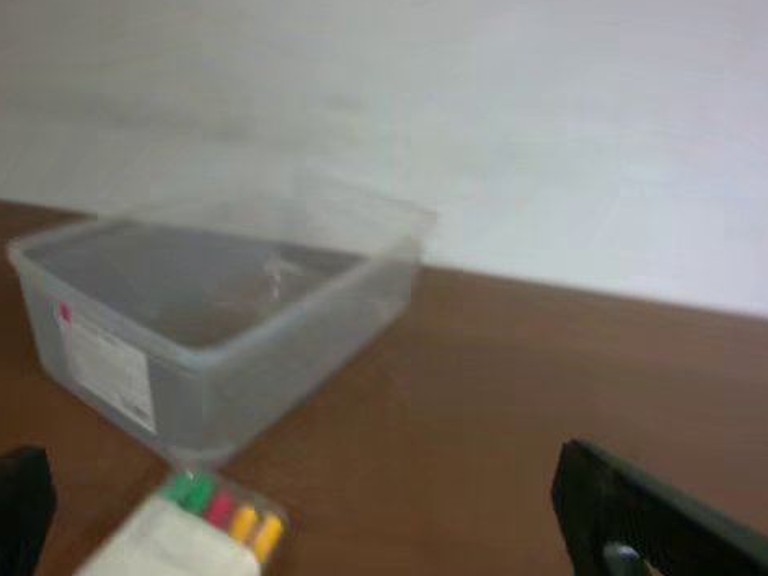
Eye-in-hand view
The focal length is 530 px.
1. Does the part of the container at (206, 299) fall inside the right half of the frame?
No
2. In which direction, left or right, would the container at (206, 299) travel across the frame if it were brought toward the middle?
Right
